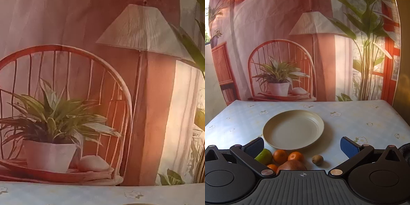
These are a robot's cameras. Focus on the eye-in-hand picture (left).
Checking: how far is point [50, 199] from my camera right now, in m?
Answer: The distance from the camera to point [50, 199] comes out to 0.505 metres.
Distance from point [40, 2] to point [50, 199], in m?
Answer: Point [50, 199] and point [40, 2] are 0.455 metres apart.
Find the depth of point [92, 175]. Give it in m.
Answer: The camera sees point [92, 175] at a depth of 0.693 metres.
Determine the distance from point [115, 164] to point [129, 194]. Give it in m.
Answer: From point [115, 164] to point [129, 194] it is 0.151 metres.
Assess if point [115, 164] is at a larger distance from the camera than point [40, 2]. (yes/no)
Answer: yes
How much further from the camera does point [176, 152] appear to be than point [40, 105], in m?
Answer: From the viewpoint, point [176, 152] is farther than point [40, 105] by approximately 0.114 metres.
Say the depth of point [129, 194]. Give it in m.
Answer: Measured from the camera, point [129, 194] is 0.564 metres away.
Estimate the real-world distance between point [92, 175] and point [176, 152]. Give it in m.
Answer: The distance from point [92, 175] to point [176, 152] is 0.264 metres.
